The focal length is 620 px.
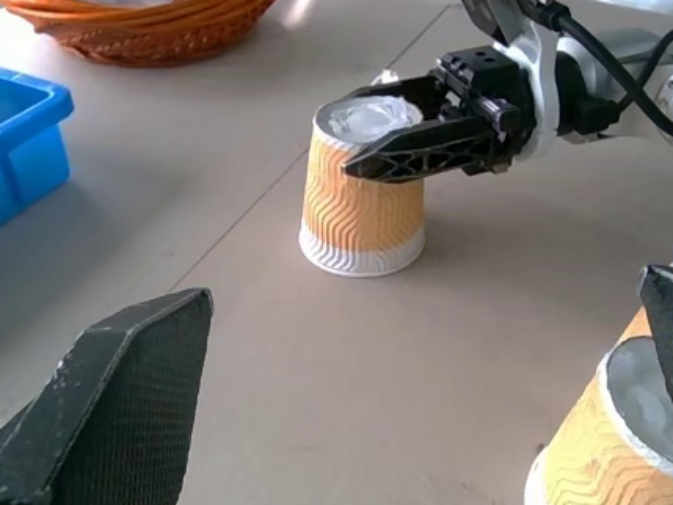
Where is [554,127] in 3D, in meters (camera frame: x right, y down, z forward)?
(0.109, -0.062, 0.306)

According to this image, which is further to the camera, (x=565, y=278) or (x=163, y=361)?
(x=565, y=278)

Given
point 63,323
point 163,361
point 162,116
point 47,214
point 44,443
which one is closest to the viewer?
point 44,443

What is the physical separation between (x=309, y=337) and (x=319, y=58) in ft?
1.051

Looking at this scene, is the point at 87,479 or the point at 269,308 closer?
the point at 87,479

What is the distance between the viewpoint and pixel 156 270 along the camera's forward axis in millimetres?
362

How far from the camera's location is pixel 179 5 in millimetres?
477

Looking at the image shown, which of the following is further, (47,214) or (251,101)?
(251,101)

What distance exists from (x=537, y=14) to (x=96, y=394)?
0.271 m

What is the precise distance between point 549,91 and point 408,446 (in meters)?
0.182

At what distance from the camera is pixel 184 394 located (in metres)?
0.088

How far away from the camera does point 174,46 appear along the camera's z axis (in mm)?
517

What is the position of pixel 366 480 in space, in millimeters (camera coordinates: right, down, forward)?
(13, 98, 262)

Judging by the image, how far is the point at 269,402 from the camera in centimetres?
29.2

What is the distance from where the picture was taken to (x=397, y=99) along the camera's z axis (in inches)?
13.08

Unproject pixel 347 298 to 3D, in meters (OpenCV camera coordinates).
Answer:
(0.006, 0.026, 0.344)

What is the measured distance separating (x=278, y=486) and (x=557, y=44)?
0.834ft

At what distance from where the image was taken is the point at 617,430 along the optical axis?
189 mm

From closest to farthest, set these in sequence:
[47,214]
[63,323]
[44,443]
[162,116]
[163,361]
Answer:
1. [44,443]
2. [163,361]
3. [63,323]
4. [47,214]
5. [162,116]

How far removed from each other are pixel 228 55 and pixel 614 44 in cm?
35.2

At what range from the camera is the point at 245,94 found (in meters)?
0.511

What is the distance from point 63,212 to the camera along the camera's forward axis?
0.402m

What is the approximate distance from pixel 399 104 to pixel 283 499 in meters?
0.202
